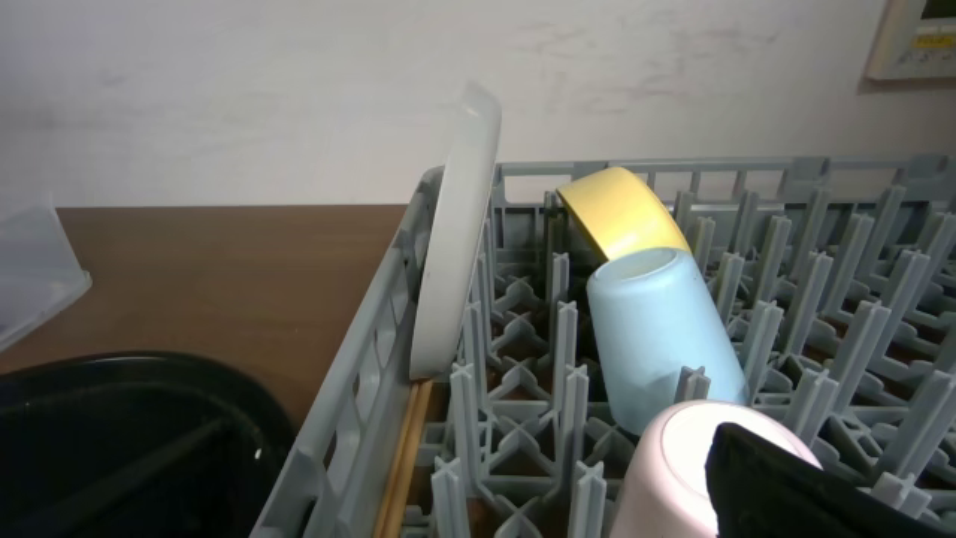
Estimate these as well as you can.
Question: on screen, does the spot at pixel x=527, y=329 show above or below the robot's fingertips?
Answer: above

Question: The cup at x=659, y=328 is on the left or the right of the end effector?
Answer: right

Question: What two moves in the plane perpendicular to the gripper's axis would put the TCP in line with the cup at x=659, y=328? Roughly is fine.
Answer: 9 cm right, then 6 cm down

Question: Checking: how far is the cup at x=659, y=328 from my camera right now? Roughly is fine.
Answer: 25 cm

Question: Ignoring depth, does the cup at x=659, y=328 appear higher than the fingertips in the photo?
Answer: yes

